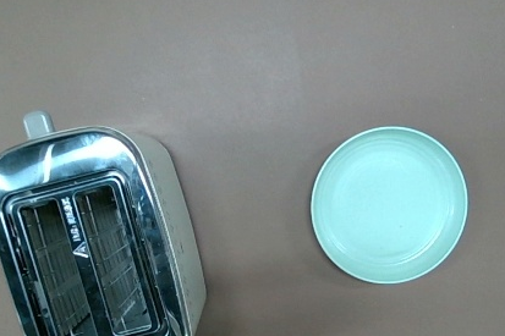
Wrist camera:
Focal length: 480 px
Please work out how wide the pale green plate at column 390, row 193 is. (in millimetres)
about 196 mm
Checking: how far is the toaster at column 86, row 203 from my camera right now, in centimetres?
about 44 cm
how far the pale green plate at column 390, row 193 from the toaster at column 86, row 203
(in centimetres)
about 37 cm
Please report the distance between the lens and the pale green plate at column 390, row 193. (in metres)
about 0.61 m
